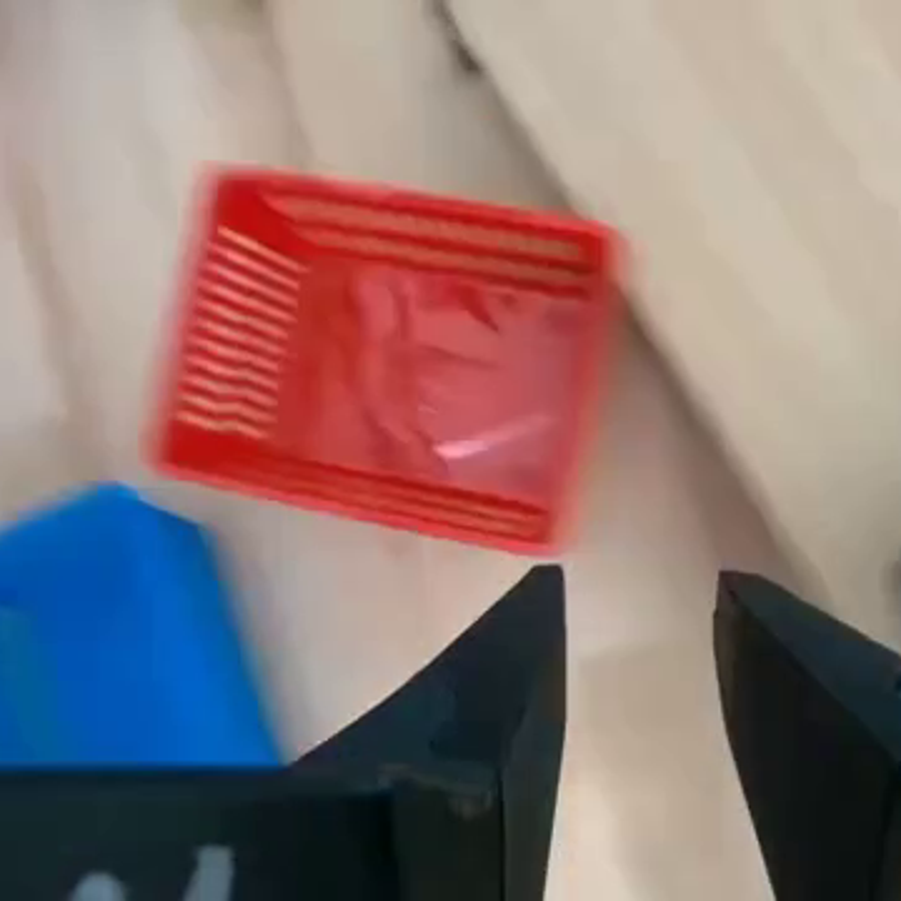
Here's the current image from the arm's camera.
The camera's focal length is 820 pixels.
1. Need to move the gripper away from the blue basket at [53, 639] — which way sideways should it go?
Right
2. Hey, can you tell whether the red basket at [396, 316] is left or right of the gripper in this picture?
Left
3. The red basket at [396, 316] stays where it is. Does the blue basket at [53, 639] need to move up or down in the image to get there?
Up
